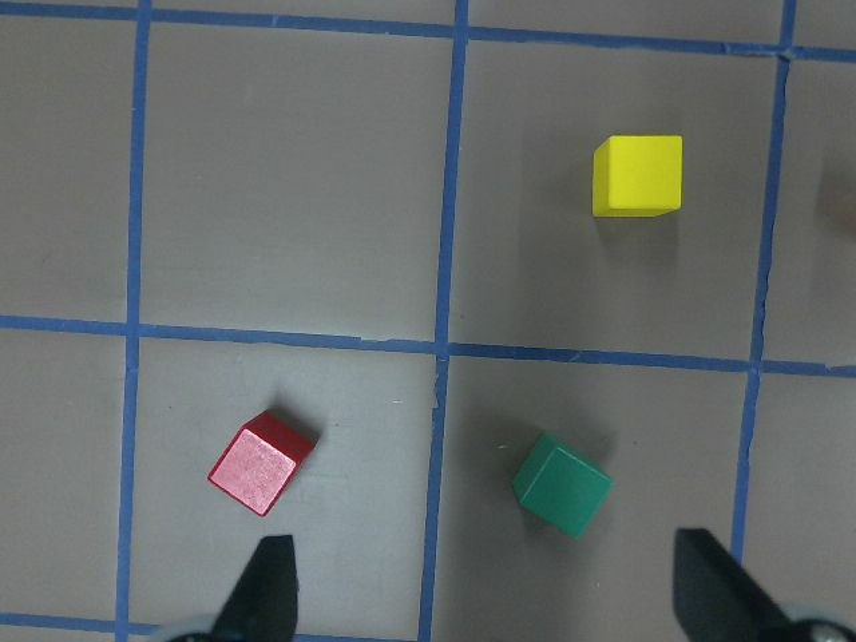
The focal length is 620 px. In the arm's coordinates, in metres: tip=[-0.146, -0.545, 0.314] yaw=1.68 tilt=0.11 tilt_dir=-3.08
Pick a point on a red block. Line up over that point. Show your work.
Red block: pixel (265, 454)
Going straight down, the gripper lands at: (449, 394)
Error right in the picture ≈ -0.128 m
Error up in the picture ≈ -0.033 m
Picture right, in the arm's axes = (cos(yaw), sin(yaw)) = (cos(1.68), sin(1.68)) = (-0.109, 0.994)
Picture up, in the arm's axes = (-sin(yaw), cos(yaw)) = (-0.994, -0.109)
Move = error right × picture right + error up × picture up = -0.128 × (-0.109, 0.994) + (-0.033) × (-0.994, -0.109) = (0.047, -0.124) m
Target = tip + move = (-0.146, -0.545) + (0.047, -0.124) = (-0.099, -0.669) m
Length of the move = √(0.047² + (-0.124)²) = 0.133 m
Lined up before the move (within 0.02 m)? 0.133 ≥ 0.02, so no
